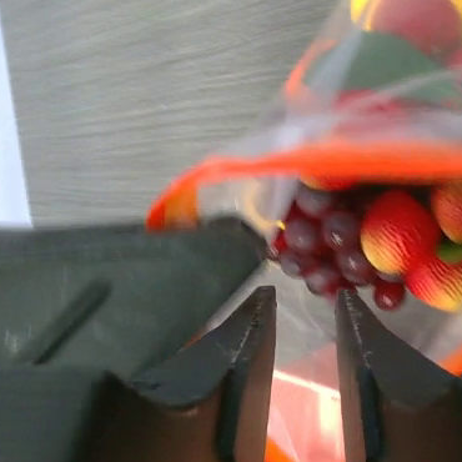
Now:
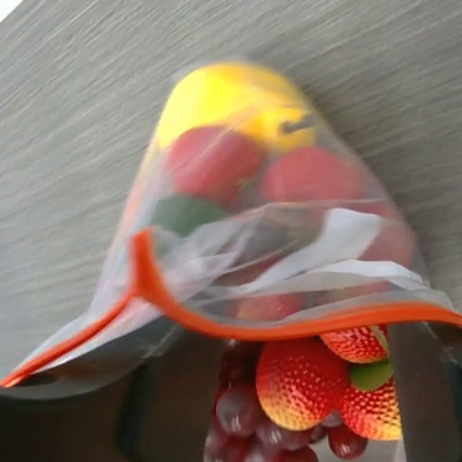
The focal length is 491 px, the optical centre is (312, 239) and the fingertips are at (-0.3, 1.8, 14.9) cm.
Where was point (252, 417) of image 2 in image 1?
[350, 242]
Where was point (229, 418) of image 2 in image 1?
[331, 233]
